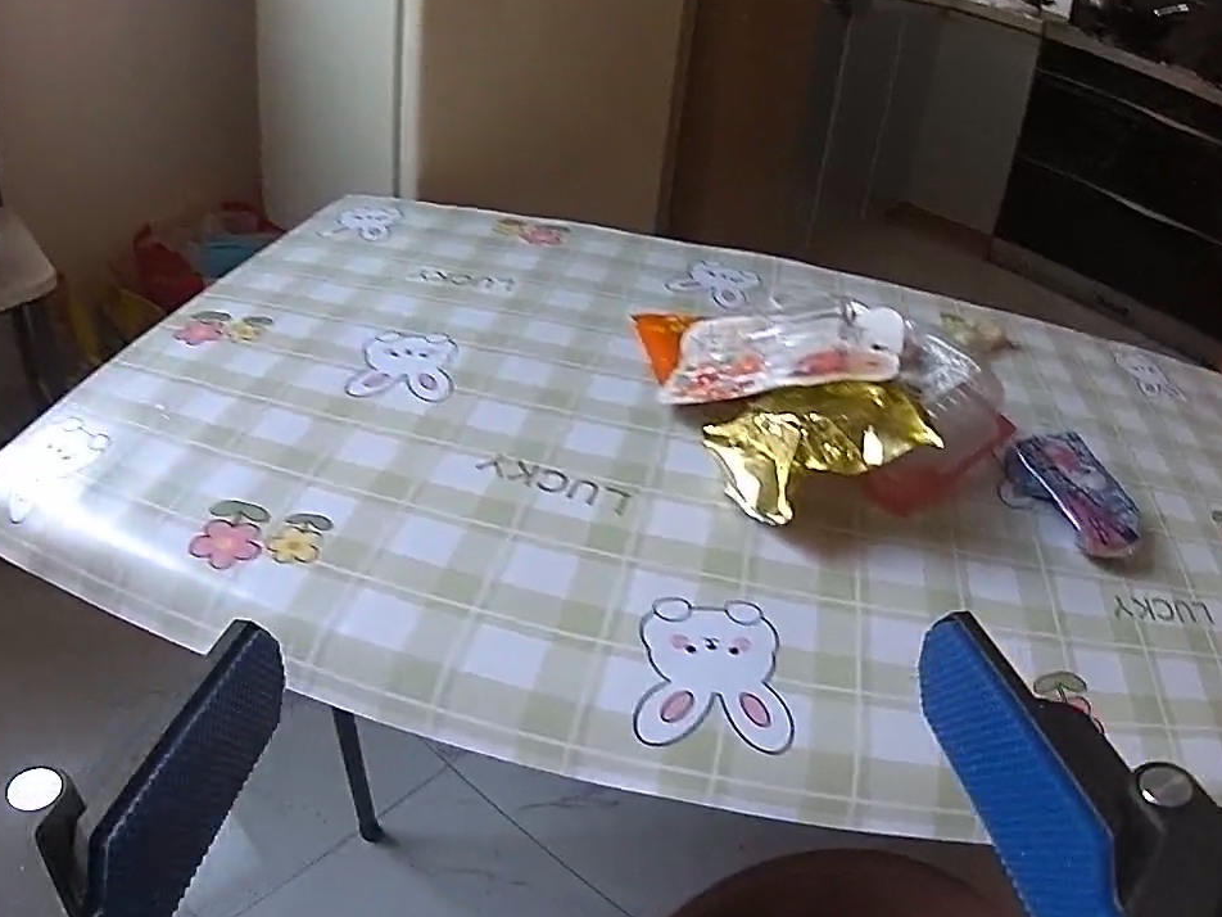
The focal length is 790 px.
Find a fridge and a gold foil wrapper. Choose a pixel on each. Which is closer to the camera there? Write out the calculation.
Fridge: at (475, 36), depth ≈ 83.8 cm
Gold foil wrapper: at (782, 437), depth ≈ 46.2 cm
Depths: 46.2 < 83.8
Closer to the camera: gold foil wrapper
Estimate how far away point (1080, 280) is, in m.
2.106
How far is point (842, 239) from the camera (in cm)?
209.0
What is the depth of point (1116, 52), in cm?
175.1
